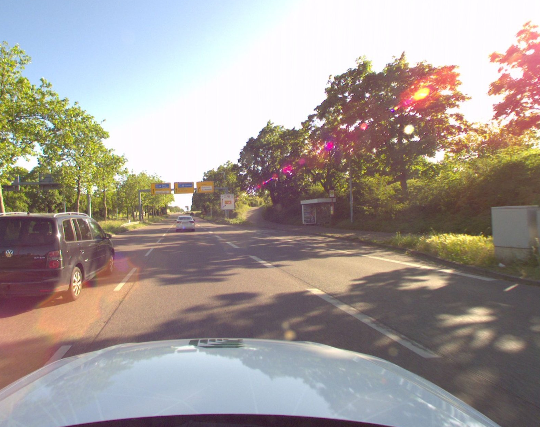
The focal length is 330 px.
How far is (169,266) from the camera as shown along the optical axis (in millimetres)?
9356

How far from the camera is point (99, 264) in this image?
7.18 metres

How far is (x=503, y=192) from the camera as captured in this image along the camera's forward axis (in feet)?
54.3

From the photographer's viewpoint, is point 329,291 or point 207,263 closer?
point 329,291

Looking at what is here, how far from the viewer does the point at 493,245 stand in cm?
961

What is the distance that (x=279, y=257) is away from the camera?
11443 mm

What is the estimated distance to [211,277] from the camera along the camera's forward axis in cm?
771

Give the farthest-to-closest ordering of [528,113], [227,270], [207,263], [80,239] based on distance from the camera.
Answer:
[528,113], [207,263], [227,270], [80,239]

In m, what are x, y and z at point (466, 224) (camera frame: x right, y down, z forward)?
(8.47, 0.47, 16.64)

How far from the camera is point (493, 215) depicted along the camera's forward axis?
9.52m

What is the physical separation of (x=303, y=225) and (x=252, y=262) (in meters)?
23.1

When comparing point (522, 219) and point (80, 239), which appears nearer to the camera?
point (80, 239)

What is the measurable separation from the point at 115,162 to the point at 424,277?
124ft

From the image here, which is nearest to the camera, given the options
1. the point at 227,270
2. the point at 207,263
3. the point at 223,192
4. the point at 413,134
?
the point at 227,270

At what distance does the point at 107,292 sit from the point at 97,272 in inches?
66.3

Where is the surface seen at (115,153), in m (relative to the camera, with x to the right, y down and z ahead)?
(-20.70, -7.84, 40.96)

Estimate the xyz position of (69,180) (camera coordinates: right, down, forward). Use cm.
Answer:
(-1816, -291, 2711)

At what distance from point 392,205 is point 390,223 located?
4.51ft

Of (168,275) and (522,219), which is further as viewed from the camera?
(522,219)

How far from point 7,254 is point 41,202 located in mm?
78086

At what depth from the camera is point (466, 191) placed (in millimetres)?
18007

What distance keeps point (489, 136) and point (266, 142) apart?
19765 millimetres

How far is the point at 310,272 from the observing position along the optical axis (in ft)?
28.5
